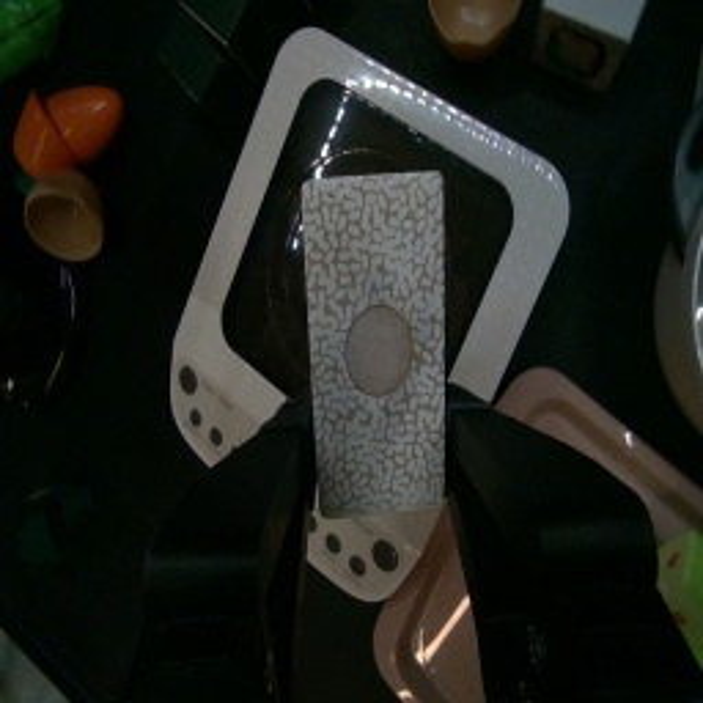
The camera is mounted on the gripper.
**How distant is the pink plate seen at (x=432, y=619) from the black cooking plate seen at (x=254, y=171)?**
~210 mm

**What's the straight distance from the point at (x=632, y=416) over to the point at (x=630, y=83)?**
~126 mm

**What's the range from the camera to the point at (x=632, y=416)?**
~215 mm

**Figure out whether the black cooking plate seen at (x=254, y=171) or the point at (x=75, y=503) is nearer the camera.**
the black cooking plate seen at (x=254, y=171)

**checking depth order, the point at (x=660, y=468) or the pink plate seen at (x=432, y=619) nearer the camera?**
the point at (x=660, y=468)

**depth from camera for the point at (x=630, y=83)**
~215 mm

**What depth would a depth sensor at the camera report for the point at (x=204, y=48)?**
~237 mm

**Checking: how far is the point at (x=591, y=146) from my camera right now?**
~220 mm

